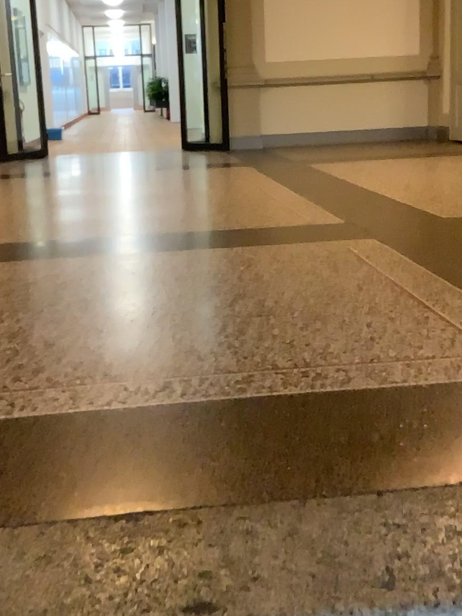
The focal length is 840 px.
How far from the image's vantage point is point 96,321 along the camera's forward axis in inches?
114

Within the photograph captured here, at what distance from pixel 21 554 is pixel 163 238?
285 centimetres

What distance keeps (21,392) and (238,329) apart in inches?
30.9

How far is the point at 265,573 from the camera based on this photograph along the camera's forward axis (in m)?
1.43

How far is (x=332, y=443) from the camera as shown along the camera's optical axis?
1903 millimetres

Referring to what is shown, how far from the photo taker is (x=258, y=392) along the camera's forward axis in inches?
86.8

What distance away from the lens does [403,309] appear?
2.94 m

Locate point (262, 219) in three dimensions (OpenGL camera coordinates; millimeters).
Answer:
(172, 492, -4641)

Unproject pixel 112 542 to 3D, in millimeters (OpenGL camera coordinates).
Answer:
(-210, -411, -1533)

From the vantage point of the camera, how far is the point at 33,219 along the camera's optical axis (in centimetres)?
481

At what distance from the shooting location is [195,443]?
6.32ft

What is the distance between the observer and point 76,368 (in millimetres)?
2417

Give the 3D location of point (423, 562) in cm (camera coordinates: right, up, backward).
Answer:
(32, -42, -146)

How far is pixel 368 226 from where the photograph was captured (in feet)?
14.2
